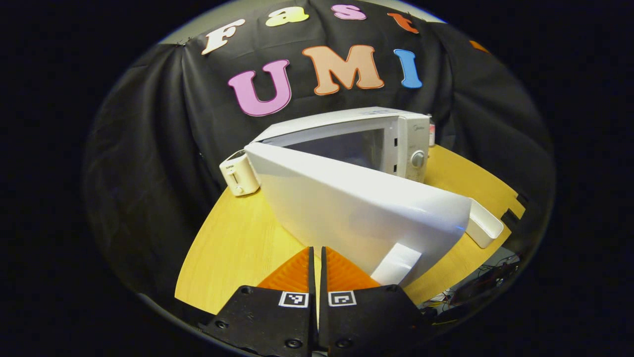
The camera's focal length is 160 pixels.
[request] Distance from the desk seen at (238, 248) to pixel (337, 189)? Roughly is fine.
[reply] 35 cm
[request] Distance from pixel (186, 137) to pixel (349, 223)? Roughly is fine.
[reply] 86 cm
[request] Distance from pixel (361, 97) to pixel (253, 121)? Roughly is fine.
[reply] 52 cm
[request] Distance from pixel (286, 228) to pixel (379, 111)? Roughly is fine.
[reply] 40 cm
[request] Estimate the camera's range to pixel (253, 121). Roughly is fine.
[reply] 65 cm
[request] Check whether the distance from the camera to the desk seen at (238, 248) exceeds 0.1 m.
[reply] yes
